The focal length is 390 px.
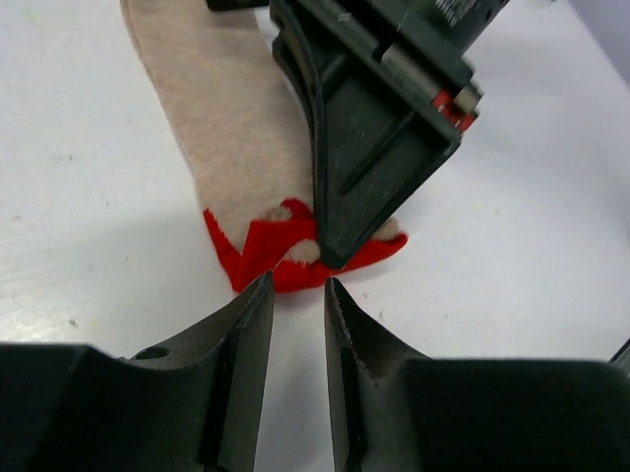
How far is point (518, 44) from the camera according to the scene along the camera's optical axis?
430 millimetres

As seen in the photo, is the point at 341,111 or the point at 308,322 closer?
the point at 341,111

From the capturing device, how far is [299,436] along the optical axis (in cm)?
17.6

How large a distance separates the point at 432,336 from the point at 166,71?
0.712 ft

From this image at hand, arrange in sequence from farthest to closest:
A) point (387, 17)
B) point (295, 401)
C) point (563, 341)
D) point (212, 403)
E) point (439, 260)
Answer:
point (563, 341) > point (439, 260) > point (295, 401) > point (387, 17) > point (212, 403)

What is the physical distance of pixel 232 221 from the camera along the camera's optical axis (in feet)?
0.64

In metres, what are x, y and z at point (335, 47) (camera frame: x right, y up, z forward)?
(0.009, 0.083, 0.166)

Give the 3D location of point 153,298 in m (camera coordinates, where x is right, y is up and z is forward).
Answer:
(-0.072, -0.027, 0.172)

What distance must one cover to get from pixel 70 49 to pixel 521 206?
330mm

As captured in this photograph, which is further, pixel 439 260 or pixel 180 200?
pixel 439 260

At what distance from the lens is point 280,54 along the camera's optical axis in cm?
20.1

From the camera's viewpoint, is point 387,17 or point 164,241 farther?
point 164,241

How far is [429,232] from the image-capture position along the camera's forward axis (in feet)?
0.85

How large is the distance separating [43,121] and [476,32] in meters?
0.21

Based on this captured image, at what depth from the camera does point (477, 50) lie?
385mm

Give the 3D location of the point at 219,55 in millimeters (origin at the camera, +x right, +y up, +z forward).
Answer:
(-57, 111, 232)

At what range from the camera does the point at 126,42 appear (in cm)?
21.6

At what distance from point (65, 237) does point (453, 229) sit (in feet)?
0.76

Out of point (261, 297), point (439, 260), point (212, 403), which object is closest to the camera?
point (212, 403)

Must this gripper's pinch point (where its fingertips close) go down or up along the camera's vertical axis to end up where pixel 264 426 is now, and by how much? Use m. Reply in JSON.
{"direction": "down", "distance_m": 0.067}

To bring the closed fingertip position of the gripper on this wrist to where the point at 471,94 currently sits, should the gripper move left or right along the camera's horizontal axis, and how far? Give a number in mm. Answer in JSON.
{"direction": "right", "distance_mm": 72}

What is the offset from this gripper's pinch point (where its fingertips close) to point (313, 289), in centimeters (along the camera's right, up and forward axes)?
(0.6, -1.0, 5.7)

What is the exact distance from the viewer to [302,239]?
0.19 m

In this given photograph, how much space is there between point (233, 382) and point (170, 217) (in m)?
0.13

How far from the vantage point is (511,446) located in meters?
0.03

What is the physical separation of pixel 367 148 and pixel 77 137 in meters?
0.14

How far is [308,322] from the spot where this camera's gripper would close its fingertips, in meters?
0.06
